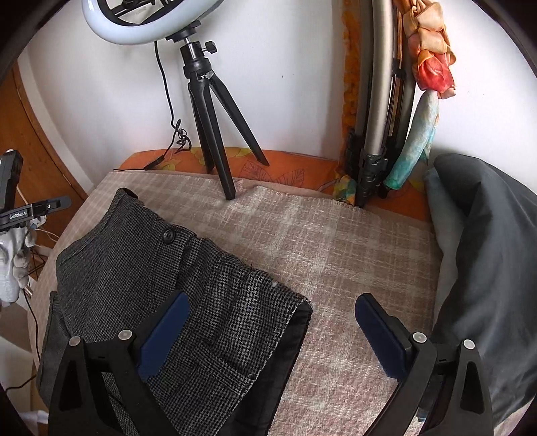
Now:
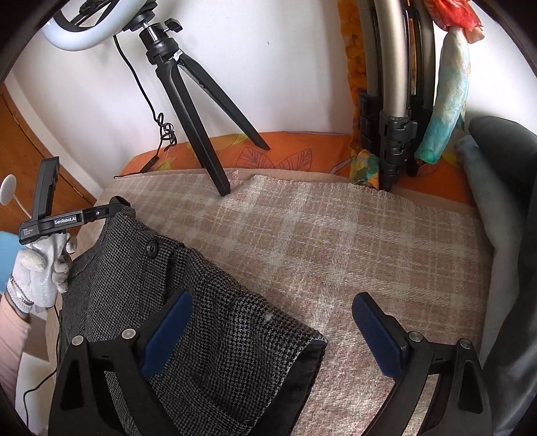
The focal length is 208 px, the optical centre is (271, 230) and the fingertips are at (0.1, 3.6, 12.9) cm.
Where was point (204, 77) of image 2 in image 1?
[227, 97]
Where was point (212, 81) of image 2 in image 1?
[233, 101]
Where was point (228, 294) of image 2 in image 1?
[242, 269]
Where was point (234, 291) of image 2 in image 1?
[247, 268]
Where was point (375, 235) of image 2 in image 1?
[349, 239]
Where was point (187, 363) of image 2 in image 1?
[198, 330]
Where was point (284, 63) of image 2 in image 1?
[293, 96]
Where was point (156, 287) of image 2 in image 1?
[170, 268]
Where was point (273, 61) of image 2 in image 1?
[284, 93]
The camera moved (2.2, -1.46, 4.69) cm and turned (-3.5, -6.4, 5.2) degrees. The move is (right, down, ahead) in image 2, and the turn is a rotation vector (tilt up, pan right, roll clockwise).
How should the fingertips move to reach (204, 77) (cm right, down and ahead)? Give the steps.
Match in image 1: (227, 97)
Lens distortion: too large to triangulate
Estimated depth ≈ 15.8 cm
Right of the camera ≈ -6.7 cm
Down from the camera ≈ -15.3 cm
Offset = (right, down, depth) - fingertips = (-6.7, -15.3, 15.8) - (0.1, 3.6, 12.9) = (-6.8, -18.9, 2.9) cm
Between the fingers? no
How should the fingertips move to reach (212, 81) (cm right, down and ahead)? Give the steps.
Match in image 1: (233, 101)
Lens distortion: too large to triangulate
Estimated depth ≈ 16.6 cm
Right of the camera ≈ -6.0 cm
Down from the camera ≈ -15.3 cm
Offset = (right, down, depth) - fingertips = (-6.0, -15.3, 16.6) - (0.1, 3.6, 12.9) = (-6.1, -18.9, 3.7) cm
Between the fingers? no
